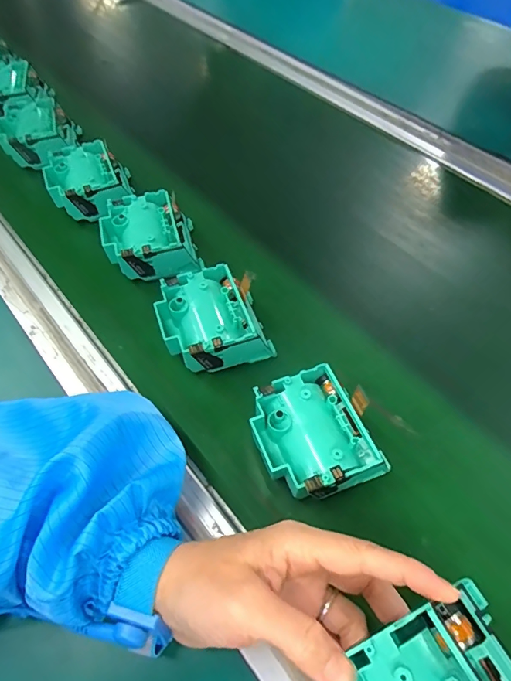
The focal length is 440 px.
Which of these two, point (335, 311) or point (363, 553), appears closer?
point (363, 553)

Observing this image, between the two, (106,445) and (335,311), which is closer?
(106,445)

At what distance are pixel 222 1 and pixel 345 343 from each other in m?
0.852

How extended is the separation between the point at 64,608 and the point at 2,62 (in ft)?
2.286

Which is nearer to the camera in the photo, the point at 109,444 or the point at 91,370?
the point at 109,444

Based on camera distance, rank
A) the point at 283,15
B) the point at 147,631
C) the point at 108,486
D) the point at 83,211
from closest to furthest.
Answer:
1. the point at 147,631
2. the point at 108,486
3. the point at 83,211
4. the point at 283,15

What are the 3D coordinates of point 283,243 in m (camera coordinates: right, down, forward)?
(0.074, -0.258, 1.181)

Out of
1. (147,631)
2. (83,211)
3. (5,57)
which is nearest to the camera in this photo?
(147,631)

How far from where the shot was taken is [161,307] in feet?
1.112

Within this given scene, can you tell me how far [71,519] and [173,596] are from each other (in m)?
0.061

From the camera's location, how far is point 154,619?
204 millimetres

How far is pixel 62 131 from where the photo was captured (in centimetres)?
49.8

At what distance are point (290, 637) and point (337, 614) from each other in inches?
2.50

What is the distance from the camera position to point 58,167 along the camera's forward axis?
0.442 meters

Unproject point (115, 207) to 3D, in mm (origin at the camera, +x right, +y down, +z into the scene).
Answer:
(-125, -118, 393)

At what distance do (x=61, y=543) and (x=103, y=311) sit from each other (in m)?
0.232

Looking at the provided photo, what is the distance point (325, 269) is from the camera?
1232 millimetres

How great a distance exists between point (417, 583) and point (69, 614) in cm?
15.6

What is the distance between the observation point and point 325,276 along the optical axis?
48.40 inches

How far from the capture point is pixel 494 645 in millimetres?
182

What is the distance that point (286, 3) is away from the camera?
0.949 meters

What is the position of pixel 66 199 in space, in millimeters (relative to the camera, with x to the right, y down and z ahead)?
(-179, -133, 418)

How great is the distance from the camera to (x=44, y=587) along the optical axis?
0.630 feet
